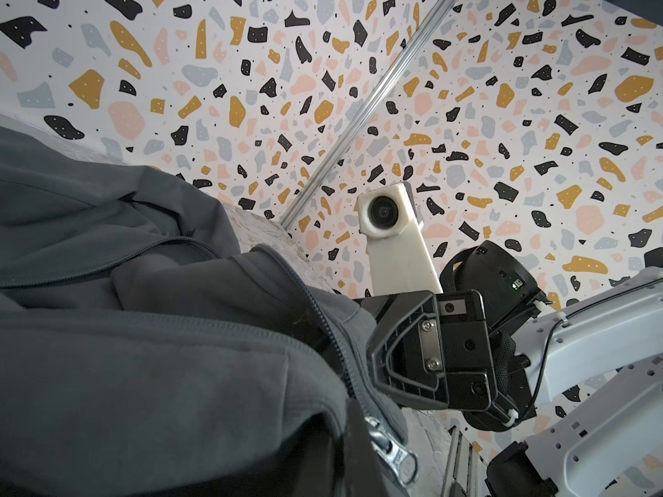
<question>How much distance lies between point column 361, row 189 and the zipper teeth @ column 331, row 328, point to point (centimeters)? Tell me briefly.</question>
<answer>Roughly 78.5 centimeters.</answer>
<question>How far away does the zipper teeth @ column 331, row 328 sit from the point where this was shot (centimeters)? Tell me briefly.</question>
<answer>Depth: 11.5 centimeters.</answer>
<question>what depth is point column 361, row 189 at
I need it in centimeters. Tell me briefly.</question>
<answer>Close to 86.9 centimeters.</answer>
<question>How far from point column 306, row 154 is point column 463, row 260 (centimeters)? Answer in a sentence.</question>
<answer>It's about 67.8 centimeters.</answer>
